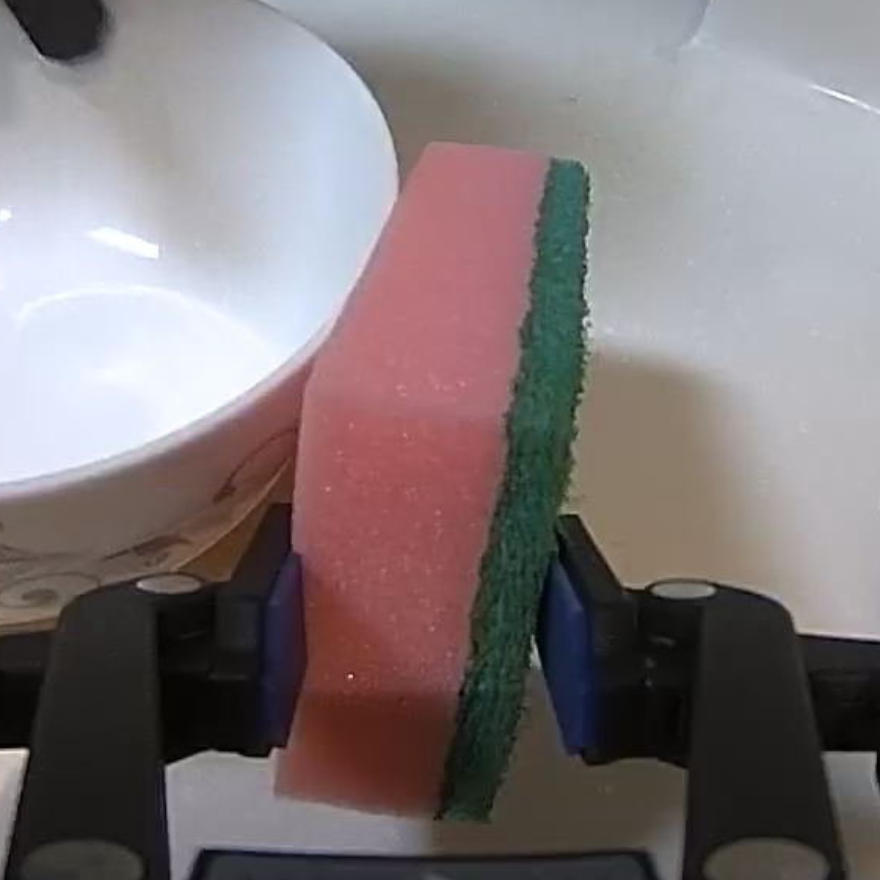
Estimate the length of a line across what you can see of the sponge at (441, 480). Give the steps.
Actual size ≈ 2.8 cm
Endpoints: (298, 461), (565, 498)
Size in pixels = √((565 - 298)² + (498 - 461)²) = 270 px
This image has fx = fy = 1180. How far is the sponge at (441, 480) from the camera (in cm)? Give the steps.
Distance from the camera = focal length · actual size / size in pixels = 1180 · 2.8 / 270 = 12.2 cm
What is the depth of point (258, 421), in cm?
16.3
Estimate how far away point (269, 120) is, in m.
0.247
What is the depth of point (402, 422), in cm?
11.7
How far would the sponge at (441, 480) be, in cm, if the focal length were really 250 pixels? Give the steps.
Distance from the camera = focal length · actual size / size in pixels = 250 · 2.8 / 270 = 2.6 cm
